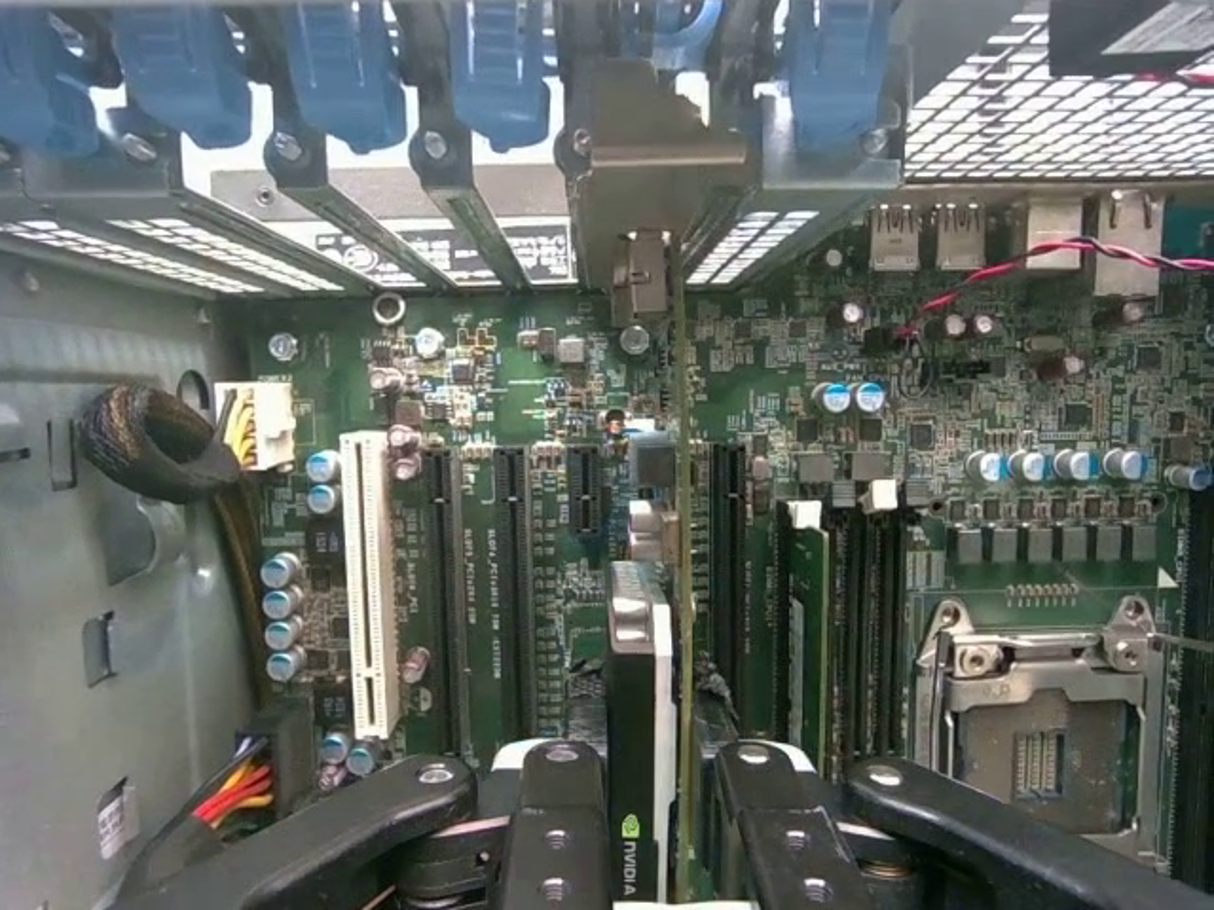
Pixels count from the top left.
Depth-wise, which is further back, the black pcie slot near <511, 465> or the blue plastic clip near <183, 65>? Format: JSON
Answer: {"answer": "black pcie slot"}
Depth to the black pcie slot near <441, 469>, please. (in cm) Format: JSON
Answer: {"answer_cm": 21.0}
